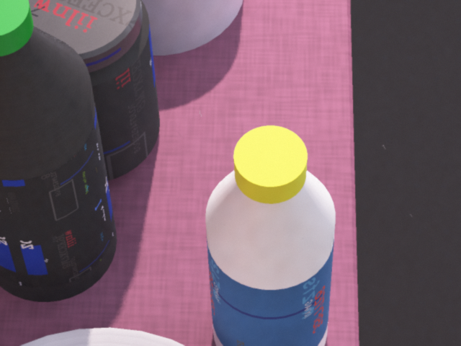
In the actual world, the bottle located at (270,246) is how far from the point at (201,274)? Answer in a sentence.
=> The real-world distance between the bottle located at (270,246) and the point at (201,274) is approximately 134 millimeters.
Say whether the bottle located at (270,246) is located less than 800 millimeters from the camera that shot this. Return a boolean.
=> true
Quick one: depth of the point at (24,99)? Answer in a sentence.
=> The camera is separated from the point at (24,99) by 615 millimeters.
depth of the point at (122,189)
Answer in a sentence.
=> The camera is separated from the point at (122,189) by 771 millimeters.
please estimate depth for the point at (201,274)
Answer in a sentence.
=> In this image, the depth of the point at (201,274) is roughly 742 millimeters.
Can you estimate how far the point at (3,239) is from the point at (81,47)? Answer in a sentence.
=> Between the point at (81,47) and the point at (3,239), the distance is 97 millimeters.
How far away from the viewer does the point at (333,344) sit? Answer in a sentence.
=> The estimated depth of the point at (333,344) from the camera is 718 millimeters.
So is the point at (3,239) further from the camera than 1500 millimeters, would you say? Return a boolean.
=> false
